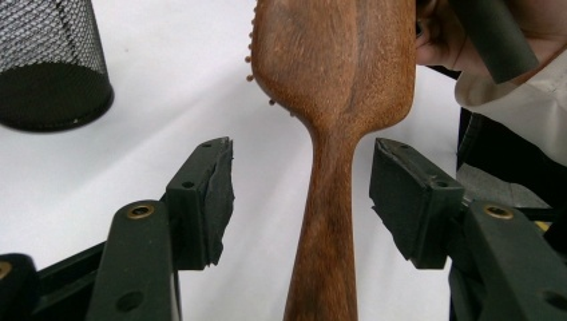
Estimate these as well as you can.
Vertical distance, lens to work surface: 0.178 m
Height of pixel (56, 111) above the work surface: 0.016 m
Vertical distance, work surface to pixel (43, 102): 0.024 m
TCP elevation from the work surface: 0.099 m
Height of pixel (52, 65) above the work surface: 0.052 m
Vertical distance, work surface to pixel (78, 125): 0.000 m
